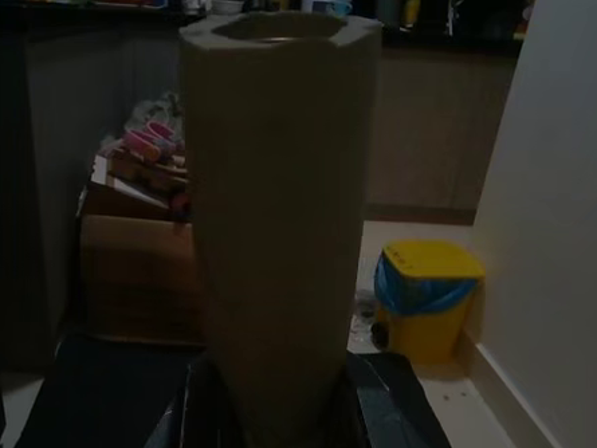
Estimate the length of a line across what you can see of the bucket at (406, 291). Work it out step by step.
Actual size ≈ 23.0 cm
Edge pixels: (374, 279), (465, 315)
Size in pixels = √((465 − 374)² + (315 − 279)²) = 98 px
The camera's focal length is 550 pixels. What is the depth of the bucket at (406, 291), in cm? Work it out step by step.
Distance from the camera = focal length × actual size ÷ size in pixels = 550 × 23.0 ÷ 98 = 129.1 cm
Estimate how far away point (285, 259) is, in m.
0.070
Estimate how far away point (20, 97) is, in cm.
97.1
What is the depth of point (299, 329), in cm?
7.6
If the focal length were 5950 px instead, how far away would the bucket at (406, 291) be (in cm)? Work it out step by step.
Distance from the camera = focal length × actual size ÷ size in pixels = 5950 × 23.0 ÷ 98 = 1396.4 cm
